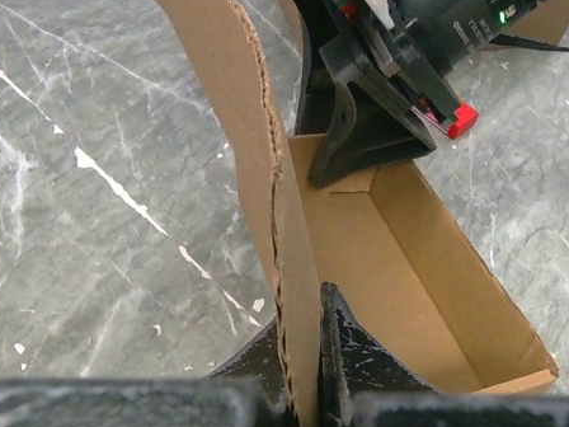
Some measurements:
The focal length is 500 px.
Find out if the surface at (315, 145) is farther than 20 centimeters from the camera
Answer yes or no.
Yes

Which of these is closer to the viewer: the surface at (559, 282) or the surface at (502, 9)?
The surface at (502, 9)

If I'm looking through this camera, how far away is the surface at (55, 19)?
44.9 centimeters

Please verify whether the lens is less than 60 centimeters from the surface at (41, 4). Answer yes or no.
Yes

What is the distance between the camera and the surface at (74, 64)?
41.5 centimeters

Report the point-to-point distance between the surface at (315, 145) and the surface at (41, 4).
31.7 centimeters

